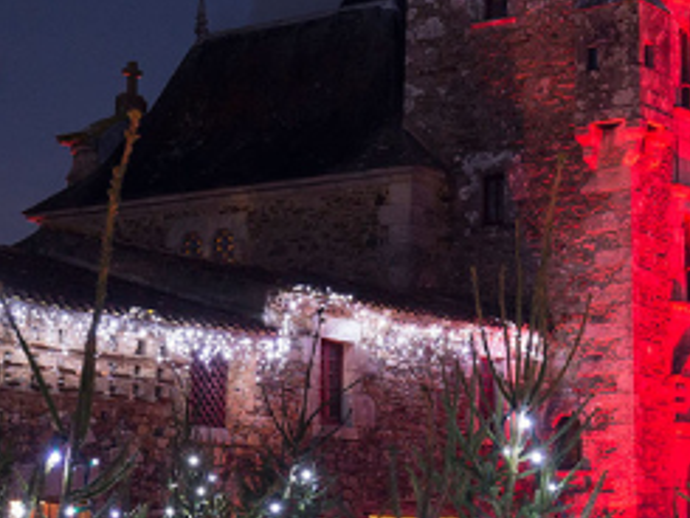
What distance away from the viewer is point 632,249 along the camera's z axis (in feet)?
60.5

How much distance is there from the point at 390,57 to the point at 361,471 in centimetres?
746

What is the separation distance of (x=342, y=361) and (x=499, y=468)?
12.3m

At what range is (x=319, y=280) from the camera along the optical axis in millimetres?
17162

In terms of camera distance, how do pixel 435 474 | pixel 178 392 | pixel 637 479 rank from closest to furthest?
pixel 435 474, pixel 178 392, pixel 637 479

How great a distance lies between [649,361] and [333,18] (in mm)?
7879

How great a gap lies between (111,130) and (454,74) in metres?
6.82

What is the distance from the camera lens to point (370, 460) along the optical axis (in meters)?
17.0

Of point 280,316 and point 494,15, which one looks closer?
point 280,316

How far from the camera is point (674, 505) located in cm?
1868

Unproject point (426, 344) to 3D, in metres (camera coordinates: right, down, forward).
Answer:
(0.93, 0.99, 17.48)

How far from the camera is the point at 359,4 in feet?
76.8

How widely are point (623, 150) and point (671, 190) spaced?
95 cm

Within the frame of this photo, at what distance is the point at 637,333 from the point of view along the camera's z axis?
18394 mm

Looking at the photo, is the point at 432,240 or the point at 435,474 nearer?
the point at 435,474

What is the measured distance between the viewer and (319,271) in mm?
20398

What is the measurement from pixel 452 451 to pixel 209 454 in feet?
31.7

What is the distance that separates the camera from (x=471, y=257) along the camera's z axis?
19.8 m

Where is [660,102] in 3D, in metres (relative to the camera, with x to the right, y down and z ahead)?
(3.86, -1.92, 18.91)

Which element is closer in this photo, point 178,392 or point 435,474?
point 435,474

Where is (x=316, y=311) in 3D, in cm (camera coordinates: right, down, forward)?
(-31, 57, 1647)

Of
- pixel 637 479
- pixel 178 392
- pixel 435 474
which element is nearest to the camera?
pixel 435 474

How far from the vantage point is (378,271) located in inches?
779
